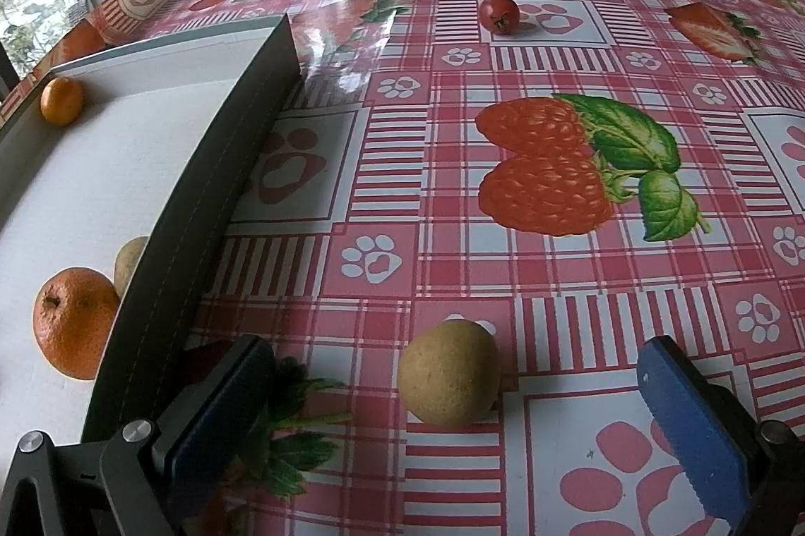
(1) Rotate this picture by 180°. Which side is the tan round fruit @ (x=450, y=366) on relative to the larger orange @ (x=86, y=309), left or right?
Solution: left
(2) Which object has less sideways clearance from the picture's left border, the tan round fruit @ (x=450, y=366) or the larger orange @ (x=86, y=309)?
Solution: the larger orange
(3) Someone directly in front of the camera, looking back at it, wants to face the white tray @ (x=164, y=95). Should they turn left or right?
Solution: right
